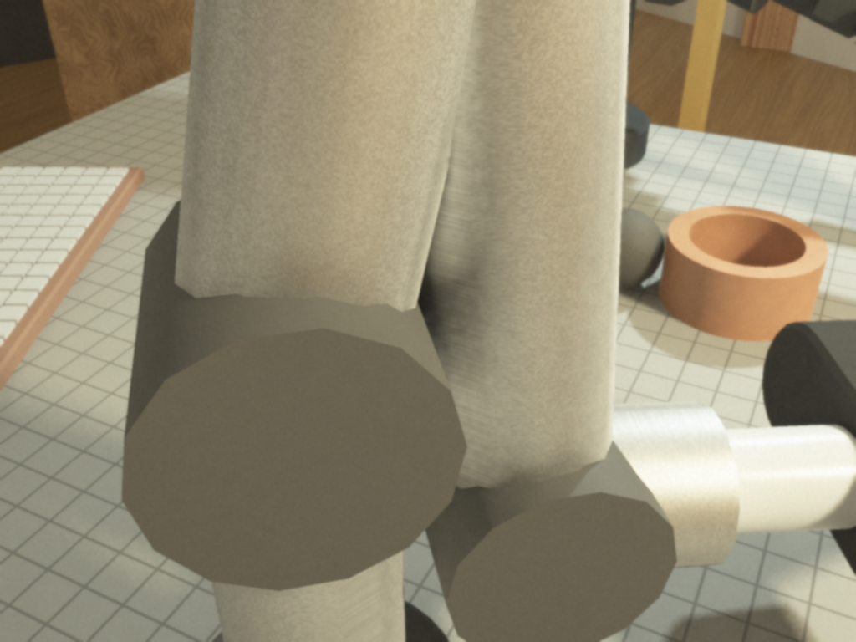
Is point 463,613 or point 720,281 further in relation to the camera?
point 720,281

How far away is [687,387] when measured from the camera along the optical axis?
0.538m

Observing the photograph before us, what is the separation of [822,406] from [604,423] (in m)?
0.131

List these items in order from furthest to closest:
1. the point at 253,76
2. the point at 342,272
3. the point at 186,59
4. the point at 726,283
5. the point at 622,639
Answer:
the point at 186,59 → the point at 726,283 → the point at 622,639 → the point at 342,272 → the point at 253,76

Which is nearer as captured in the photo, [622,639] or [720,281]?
[622,639]

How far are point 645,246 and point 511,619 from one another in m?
0.355

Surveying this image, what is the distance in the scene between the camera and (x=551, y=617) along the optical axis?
307 millimetres

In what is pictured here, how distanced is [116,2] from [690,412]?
1.698m

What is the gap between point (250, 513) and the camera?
214 mm

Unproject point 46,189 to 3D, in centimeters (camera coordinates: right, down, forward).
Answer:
(-32.2, -11.1, 74.5)

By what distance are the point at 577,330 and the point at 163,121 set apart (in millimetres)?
772

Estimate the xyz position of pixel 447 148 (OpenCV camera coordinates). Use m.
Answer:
(0.005, -0.040, 0.205)

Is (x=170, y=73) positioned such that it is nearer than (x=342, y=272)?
No

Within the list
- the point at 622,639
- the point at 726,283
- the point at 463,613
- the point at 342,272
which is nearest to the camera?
the point at 342,272

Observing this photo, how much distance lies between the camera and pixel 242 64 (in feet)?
0.583

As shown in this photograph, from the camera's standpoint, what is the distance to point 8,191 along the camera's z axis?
2.419 feet

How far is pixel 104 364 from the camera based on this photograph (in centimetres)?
56.2

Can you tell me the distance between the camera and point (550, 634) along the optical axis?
31.2cm

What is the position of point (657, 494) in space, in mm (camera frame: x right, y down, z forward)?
(80, 61, 308)

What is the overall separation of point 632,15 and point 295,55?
663 millimetres

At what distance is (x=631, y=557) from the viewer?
29.8 cm

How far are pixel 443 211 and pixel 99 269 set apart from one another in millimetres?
505

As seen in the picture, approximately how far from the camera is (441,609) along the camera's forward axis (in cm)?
40.2
